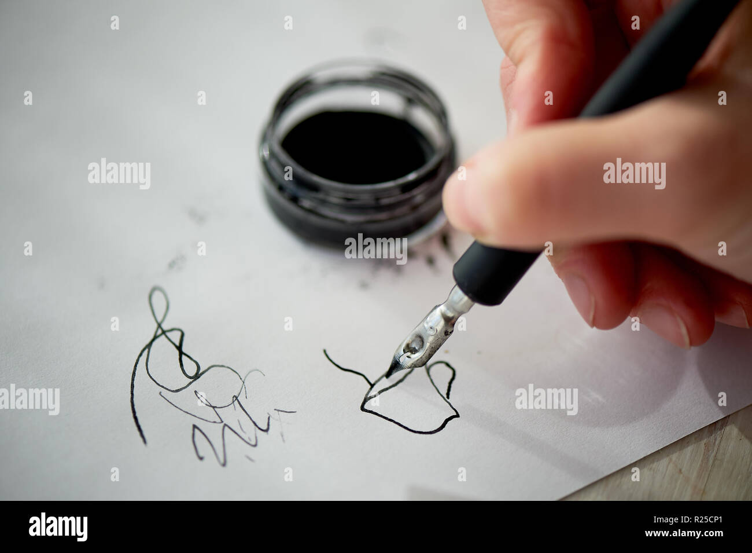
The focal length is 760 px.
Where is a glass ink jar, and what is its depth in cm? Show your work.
Position in the image: (358, 154)
Endpoints: (258, 153), (454, 156)
Size in the image = √((454 − 258)² + (156 − 153)²) = 196 px
Actual size ≈ 4.8 cm
Distance = focal length × actual size / size in the image = 760 × 4.8 / 196 = 18.6 cm
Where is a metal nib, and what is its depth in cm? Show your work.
Position in the image: (430, 332)
Endpoints: (387, 377), (465, 296)
Size in the image = √((465 − 387)² + (377 − 296)²) = 112 px
Actual size ≈ 2.3 cm
Distance = focal length × actual size / size in the image = 760 × 2.3 / 112 = 15.6 cm
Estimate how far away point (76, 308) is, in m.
0.167
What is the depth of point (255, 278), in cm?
17.5
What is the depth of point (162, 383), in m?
0.159
